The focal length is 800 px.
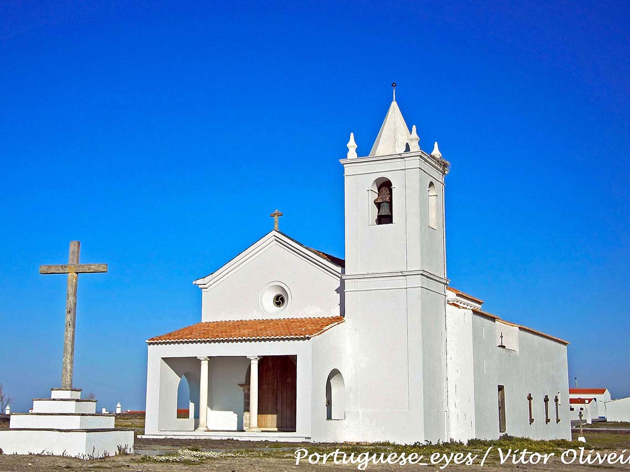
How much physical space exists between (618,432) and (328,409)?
2839cm

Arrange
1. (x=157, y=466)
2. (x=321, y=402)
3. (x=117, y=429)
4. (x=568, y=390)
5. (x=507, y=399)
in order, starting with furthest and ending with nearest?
(x=568, y=390)
(x=507, y=399)
(x=321, y=402)
(x=117, y=429)
(x=157, y=466)

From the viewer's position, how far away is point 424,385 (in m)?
25.2

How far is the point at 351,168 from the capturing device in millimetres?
27695

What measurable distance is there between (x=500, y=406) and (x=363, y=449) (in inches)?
353

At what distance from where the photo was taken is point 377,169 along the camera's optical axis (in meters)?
27.3

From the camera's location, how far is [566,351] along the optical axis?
3838cm

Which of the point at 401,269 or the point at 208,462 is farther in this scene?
the point at 401,269

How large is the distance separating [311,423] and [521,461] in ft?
21.5

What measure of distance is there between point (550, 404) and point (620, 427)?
99.1 ft

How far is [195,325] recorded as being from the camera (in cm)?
2915

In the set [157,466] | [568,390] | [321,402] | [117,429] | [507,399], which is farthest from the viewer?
[568,390]

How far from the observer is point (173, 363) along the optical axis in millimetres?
27784

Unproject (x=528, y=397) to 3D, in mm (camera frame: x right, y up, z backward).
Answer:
(8519, -6422, -31957)

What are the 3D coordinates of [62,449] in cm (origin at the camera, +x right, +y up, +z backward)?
(-561, -474, -1776)

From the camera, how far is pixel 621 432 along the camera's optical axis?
156 feet

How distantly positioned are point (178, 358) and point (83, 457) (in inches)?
401

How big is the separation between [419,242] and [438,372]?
4367mm

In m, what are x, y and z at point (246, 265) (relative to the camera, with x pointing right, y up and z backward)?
(-2.54, -1.08, -29.58)

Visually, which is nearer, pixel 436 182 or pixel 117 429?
pixel 117 429

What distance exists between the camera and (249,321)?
28643mm

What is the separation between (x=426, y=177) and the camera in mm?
27335

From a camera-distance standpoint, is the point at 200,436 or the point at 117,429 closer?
the point at 117,429
